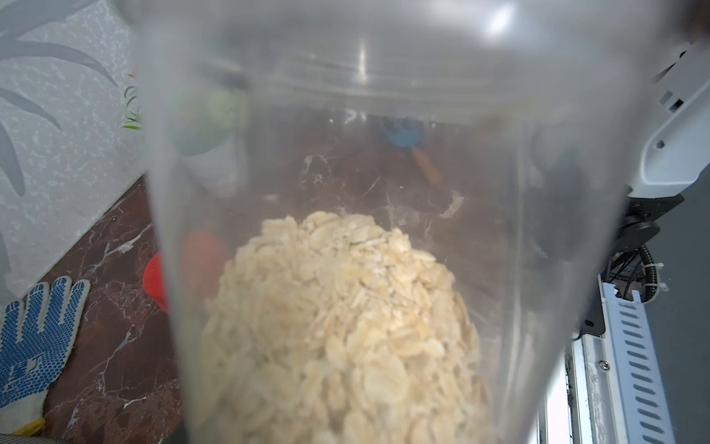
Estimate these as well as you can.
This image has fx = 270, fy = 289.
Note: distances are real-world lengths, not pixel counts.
**Distance between pixel (138, 223) and pixel (60, 385) please
Answer in a sentence.**
The direct distance between pixel (138, 223) and pixel (60, 385) works out to 245 mm.

**Pixel (30, 257) vs pixel (54, 418): is the first one nearer the camera? Write 1 for yes and 0 for no.**
0

**How far does the camera sit from pixel (174, 404)? Answer in a sentence.**
Seen from the camera, pixel (174, 404) lies at a depth of 315 mm.

